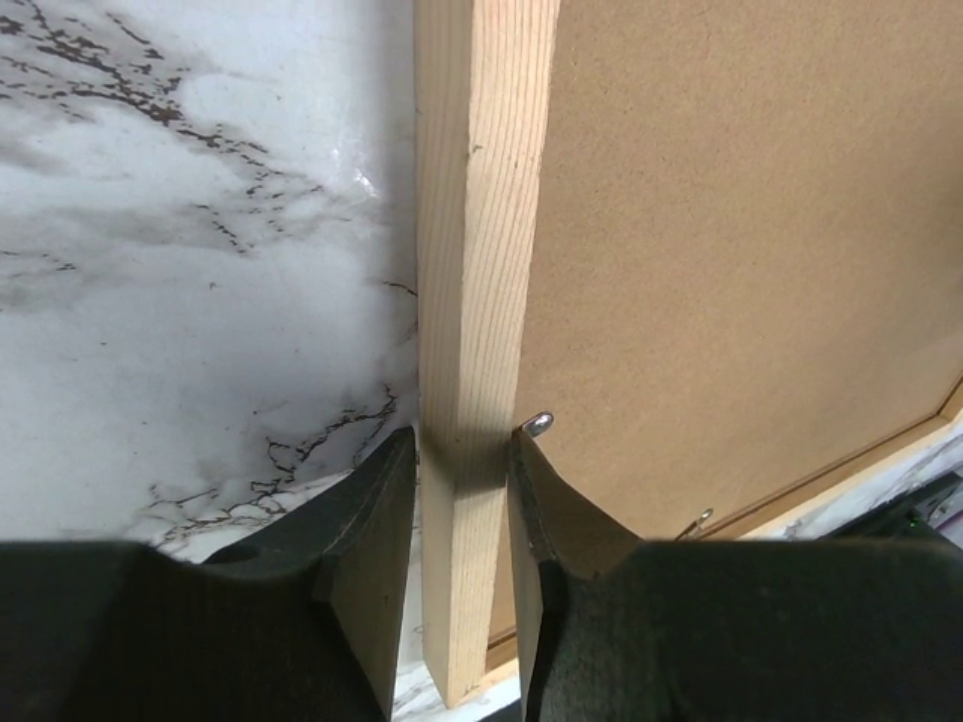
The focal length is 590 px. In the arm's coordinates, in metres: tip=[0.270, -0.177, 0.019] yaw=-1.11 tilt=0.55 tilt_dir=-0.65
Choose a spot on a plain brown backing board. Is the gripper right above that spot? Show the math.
Plain brown backing board: pixel (744, 316)
Going straight down, the gripper lands at: (459, 442)
Offset right in the image ~ 0.106 m
Offset up in the image ~ 0.003 m
Image right, in the arm's axes = (cos(yaw), sin(yaw)) = (cos(-1.11), sin(-1.11)) = (0.445, -0.896)
Image up, in the arm's axes = (-sin(yaw), cos(yaw)) = (0.896, 0.445)
Move = offset right * image right + offset up * image up = 0.106 * (0.445, -0.896) + 0.003 * (0.896, 0.445) = (0.050, -0.094) m
Target = tip + move = (0.270, -0.177) + (0.050, -0.094) = (0.320, -0.271) m
Length of the move = sqrt(0.050**2 + (-0.094)**2) = 0.106 m
Lined up (within 0.02 m)? 0.106 >= 0.02, so no
